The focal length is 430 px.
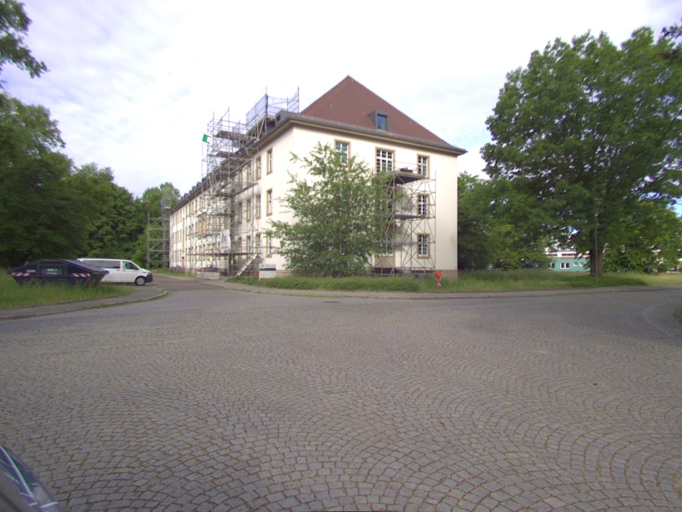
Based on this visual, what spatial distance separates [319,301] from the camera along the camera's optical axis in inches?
701

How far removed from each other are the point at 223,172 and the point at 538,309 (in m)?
35.3

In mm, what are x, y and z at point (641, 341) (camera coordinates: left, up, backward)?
(-5922, -1634, -8223)

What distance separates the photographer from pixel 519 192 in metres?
28.9

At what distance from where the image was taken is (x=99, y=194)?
57.0 m

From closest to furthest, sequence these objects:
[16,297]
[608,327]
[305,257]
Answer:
[608,327] < [16,297] < [305,257]

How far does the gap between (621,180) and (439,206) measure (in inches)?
559

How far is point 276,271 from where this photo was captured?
34.5 metres

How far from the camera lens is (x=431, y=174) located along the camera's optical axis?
126 feet

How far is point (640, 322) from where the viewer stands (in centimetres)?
1127

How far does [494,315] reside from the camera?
12.4 meters

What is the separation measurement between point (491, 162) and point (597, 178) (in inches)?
333

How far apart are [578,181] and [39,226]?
5127cm

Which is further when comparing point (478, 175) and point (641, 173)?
point (478, 175)

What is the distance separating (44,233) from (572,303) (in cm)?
4500

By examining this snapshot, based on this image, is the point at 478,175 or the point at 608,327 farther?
the point at 478,175

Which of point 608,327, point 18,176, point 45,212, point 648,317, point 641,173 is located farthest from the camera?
point 45,212

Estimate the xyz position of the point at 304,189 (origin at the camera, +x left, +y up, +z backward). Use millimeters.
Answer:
(2231, 3996, -26358)

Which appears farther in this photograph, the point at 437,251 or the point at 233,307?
the point at 437,251

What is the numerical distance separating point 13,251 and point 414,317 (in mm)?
47806

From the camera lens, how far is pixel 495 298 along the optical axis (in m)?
18.4

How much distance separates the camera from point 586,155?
28830 mm

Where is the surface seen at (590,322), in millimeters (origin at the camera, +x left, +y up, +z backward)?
(-6584, -1699, -11033)
